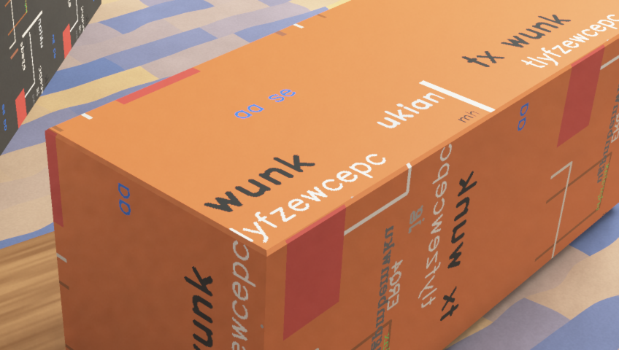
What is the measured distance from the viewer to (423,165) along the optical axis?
0.257 metres

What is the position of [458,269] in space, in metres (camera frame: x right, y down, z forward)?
(0.041, 0.026, 0.295)

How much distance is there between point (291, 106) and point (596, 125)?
0.111 m

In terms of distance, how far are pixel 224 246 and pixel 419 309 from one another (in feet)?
0.253

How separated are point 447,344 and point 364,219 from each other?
3.15 inches

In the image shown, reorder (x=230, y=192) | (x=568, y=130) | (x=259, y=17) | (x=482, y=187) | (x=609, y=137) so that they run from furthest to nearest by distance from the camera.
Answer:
(x=259, y=17)
(x=609, y=137)
(x=568, y=130)
(x=482, y=187)
(x=230, y=192)

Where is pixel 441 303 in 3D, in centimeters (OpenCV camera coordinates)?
(3.6, 3.5, 29.6)

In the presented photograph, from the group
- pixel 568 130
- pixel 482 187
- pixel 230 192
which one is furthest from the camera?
pixel 568 130

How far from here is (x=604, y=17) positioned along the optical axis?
1.087 feet

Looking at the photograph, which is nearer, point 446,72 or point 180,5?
point 446,72

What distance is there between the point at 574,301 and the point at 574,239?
0.030m

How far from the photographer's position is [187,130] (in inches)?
10.25

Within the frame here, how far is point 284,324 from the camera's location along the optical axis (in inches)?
9.27

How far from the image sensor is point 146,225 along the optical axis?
24.5 centimetres

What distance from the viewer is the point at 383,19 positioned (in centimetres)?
32.2

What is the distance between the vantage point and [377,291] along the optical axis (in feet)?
0.863

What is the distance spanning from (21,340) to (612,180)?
197 mm

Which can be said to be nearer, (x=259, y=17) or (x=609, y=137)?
(x=609, y=137)

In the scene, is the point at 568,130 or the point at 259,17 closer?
the point at 568,130

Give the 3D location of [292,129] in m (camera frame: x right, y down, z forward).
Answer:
(-0.004, -0.011, 0.263)

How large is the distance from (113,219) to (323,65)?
0.249ft

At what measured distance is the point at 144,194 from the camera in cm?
24.1

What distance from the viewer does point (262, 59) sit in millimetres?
296
